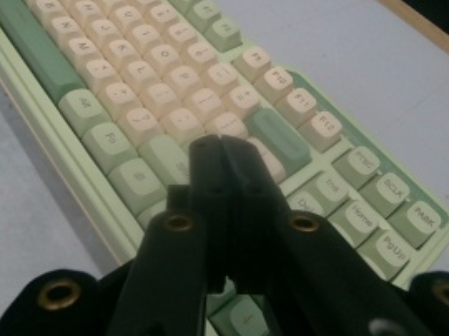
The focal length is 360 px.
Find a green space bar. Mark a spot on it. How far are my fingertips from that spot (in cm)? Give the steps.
Where the fingertips would meet: at (219, 177), depth ≈ 11.2 cm
Green space bar: at (55, 74), depth ≈ 17.9 cm
Forward = object depth − fingertip depth = 17.9 − 11.2 = 6.7 cm
Right of the fingertips ≈ -7.6 cm
Down from the fingertips ≈ -4.7 cm
Distance = √(forward² + right² + down²) = √(6.7² + (-7.6)² + (-4.7)²) = 11.2 cm
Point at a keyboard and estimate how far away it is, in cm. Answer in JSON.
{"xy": [133, 72], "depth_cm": 19.1}
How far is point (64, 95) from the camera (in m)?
0.178
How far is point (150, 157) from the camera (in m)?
0.166
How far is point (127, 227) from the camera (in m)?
0.149
